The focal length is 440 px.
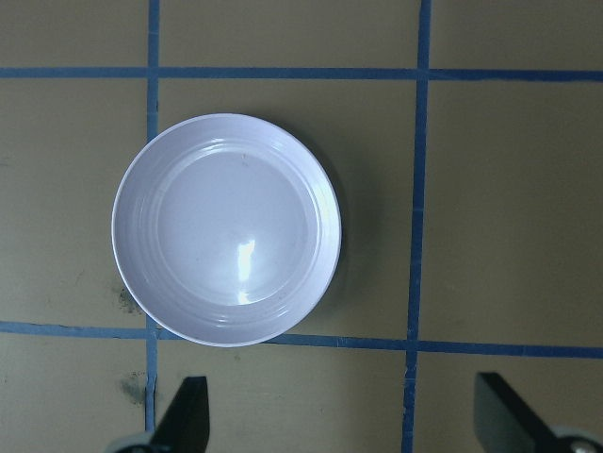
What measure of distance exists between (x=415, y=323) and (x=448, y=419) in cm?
9.3

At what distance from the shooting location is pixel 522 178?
380 millimetres

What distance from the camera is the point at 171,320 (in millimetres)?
387

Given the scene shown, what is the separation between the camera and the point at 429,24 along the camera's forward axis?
0.380 metres

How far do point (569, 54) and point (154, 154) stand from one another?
36.9 centimetres

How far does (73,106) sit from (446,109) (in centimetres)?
34.0

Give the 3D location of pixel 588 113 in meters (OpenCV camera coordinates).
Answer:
(0.243, -0.095, 0.374)

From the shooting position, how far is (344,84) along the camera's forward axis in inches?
15.23

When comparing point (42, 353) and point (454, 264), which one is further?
point (42, 353)

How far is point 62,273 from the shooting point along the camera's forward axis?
41.3cm

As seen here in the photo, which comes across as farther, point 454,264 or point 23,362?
point 23,362

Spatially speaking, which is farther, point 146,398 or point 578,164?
point 146,398

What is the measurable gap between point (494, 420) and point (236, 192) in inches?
11.96

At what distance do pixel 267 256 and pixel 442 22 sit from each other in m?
0.257

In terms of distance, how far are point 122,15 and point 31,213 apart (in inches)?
8.04

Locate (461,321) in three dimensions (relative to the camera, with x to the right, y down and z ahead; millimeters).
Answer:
(138, 87, 390)

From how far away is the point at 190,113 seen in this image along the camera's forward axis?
15.66 inches

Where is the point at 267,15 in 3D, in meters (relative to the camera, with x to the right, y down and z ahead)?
(-0.036, -0.186, 0.389)

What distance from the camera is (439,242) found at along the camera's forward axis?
15.26 inches

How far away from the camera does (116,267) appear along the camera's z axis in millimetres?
409

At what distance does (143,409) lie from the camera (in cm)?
41.4
